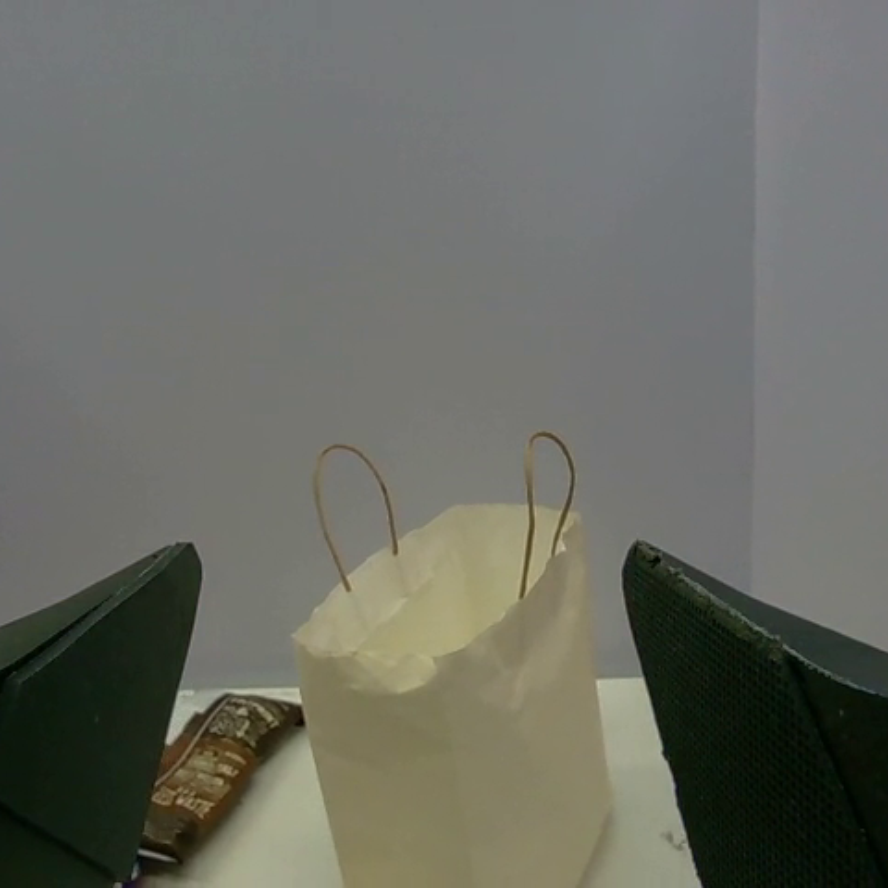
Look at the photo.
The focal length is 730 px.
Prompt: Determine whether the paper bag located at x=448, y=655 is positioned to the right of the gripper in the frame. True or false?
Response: True.

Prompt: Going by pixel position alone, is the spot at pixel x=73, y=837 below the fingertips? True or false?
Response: True.

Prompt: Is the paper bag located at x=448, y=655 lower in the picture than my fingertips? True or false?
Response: True.

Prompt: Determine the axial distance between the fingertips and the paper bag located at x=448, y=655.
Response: 103 mm.

